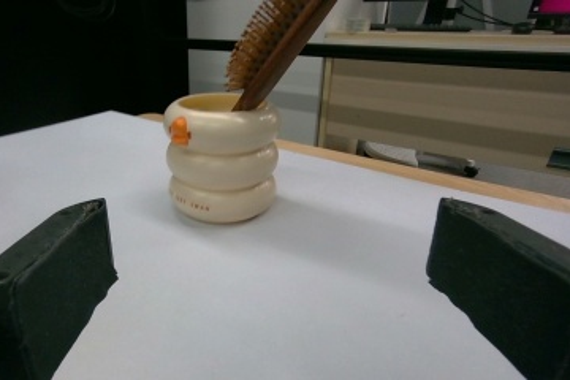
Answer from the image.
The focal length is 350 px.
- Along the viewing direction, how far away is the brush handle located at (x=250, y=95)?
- About 26.6 centimeters
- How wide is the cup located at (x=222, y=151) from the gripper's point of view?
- About 9.7 centimeters
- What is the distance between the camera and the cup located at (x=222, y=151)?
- About 27.3 centimeters
